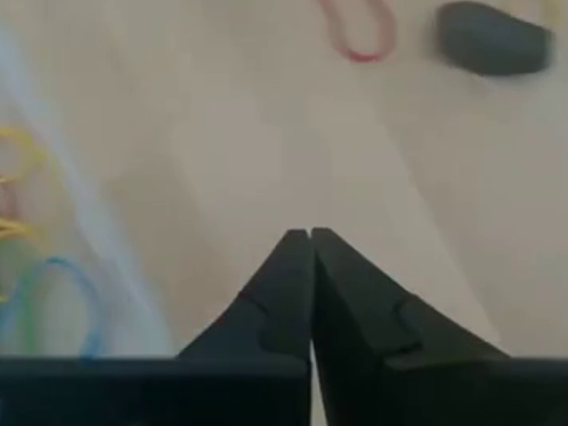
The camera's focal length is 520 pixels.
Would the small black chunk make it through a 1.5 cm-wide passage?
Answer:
no
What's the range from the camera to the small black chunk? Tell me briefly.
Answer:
It's roughly 22.9 cm from the lens.
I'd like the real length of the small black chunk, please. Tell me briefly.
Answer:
It's about 5.5 cm long.
